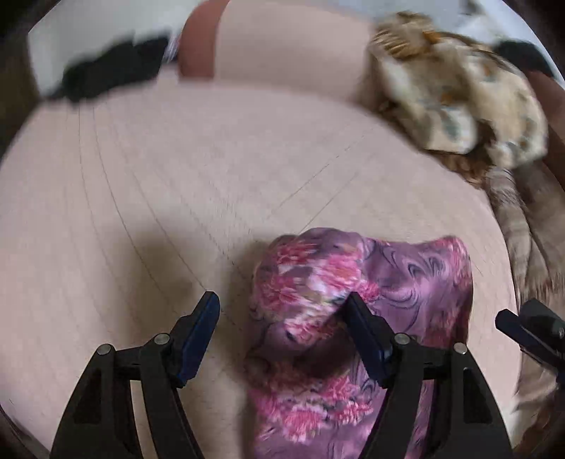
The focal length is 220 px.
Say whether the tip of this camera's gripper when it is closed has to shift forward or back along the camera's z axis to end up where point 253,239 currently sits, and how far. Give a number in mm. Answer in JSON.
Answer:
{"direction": "forward", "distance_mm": 73}

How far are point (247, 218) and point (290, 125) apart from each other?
0.184 metres

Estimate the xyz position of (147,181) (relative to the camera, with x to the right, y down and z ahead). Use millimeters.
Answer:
(-152, -62, 208)

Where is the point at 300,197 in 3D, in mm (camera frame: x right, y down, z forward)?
(21, -43, 238)

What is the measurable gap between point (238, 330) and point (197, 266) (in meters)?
0.066

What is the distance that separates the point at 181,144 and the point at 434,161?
0.470m

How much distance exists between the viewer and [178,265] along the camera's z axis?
17.7cm

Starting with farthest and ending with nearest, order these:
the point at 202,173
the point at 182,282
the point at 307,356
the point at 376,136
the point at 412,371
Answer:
1. the point at 376,136
2. the point at 202,173
3. the point at 182,282
4. the point at 307,356
5. the point at 412,371

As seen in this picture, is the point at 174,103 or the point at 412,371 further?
the point at 174,103

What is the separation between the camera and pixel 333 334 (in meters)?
0.106

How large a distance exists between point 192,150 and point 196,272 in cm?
15.7

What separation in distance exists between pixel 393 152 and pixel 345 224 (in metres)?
0.214

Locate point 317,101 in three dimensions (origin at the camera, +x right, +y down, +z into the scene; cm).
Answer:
(7.5, -27.4, 37.5)

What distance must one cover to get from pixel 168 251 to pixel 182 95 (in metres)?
0.316

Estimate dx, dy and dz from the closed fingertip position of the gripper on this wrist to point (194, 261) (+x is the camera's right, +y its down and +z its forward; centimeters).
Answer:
(-7.7, -1.2, 5.1)

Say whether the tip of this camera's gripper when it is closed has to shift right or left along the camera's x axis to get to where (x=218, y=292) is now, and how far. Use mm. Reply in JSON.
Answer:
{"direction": "left", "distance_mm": 53}

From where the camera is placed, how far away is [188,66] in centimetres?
32.6

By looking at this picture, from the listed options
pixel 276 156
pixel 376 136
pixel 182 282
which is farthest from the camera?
pixel 376 136

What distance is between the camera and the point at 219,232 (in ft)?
0.653

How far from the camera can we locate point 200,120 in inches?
10.87

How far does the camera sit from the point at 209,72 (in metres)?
0.337

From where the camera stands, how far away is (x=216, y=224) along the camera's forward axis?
20.3 centimetres

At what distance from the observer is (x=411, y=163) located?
33.1 cm

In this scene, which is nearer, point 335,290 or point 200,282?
point 335,290

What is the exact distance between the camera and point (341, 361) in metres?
0.102

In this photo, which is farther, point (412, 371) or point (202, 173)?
point (202, 173)

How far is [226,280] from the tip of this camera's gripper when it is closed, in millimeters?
69
